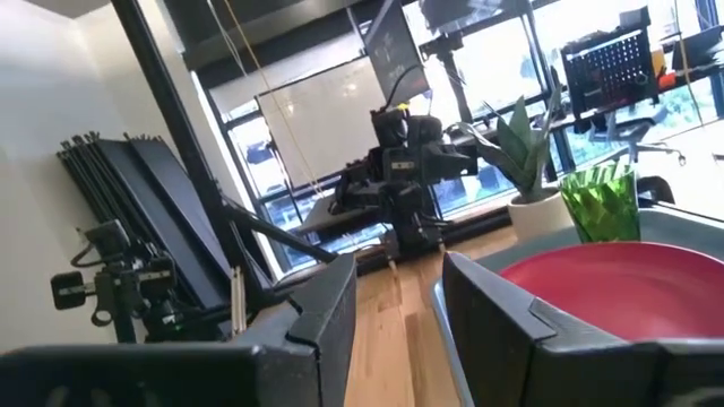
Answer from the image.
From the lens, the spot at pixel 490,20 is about 323.5 centimeters away.
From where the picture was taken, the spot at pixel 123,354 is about 3.4 centimeters away.
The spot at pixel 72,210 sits 244.0 centimeters from the camera.
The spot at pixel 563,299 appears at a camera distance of 43.5 centimeters.
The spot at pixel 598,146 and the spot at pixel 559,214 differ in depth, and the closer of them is the spot at pixel 559,214.
